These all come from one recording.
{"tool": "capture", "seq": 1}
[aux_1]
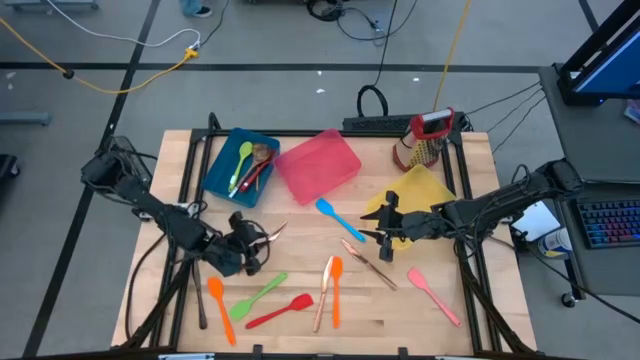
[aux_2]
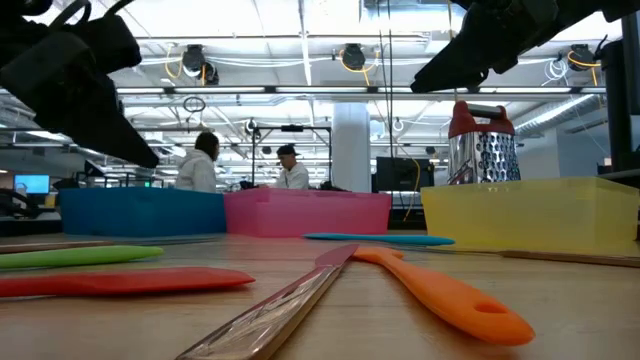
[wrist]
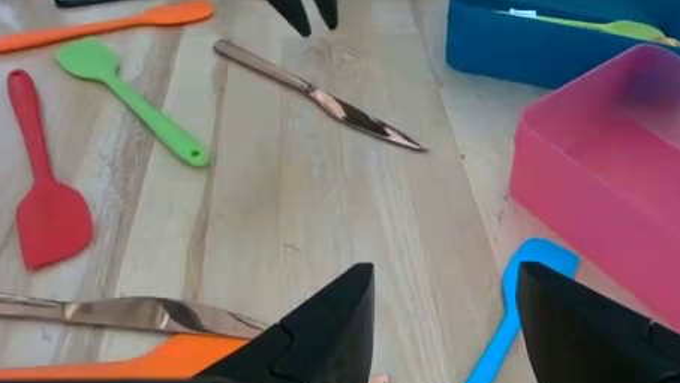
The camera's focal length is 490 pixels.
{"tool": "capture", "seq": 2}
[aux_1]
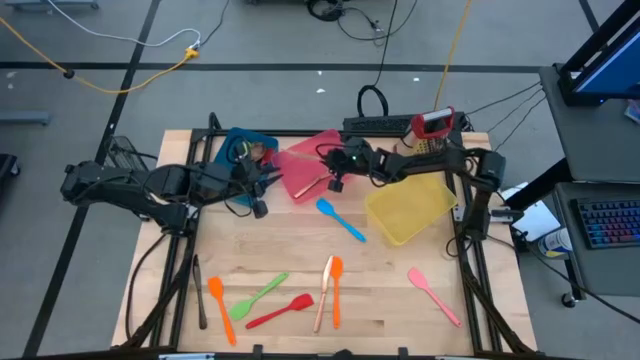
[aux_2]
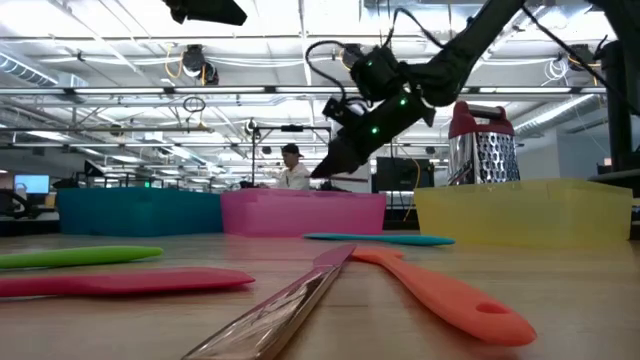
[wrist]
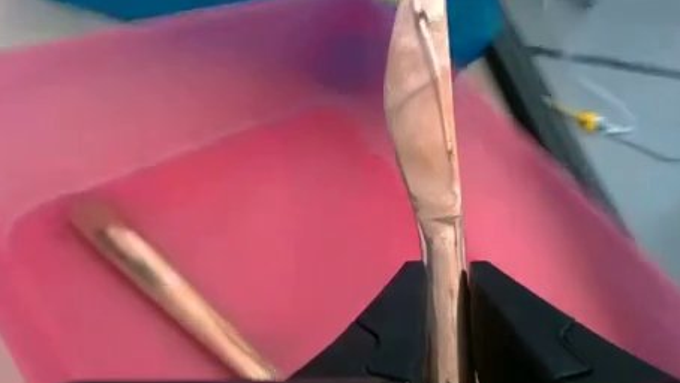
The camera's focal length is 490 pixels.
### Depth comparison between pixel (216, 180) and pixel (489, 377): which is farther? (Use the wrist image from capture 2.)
Pixel (216, 180).

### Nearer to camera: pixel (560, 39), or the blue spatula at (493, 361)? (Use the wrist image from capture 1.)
The blue spatula at (493, 361).

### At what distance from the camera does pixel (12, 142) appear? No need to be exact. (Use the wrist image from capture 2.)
170 mm.

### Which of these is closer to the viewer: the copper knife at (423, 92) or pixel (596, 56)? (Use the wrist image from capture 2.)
The copper knife at (423, 92).

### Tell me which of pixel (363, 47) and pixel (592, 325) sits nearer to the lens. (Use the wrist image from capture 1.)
Pixel (592, 325).

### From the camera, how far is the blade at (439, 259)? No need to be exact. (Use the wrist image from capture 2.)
94 mm.

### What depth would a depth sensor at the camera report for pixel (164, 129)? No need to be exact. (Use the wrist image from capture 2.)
210 mm.

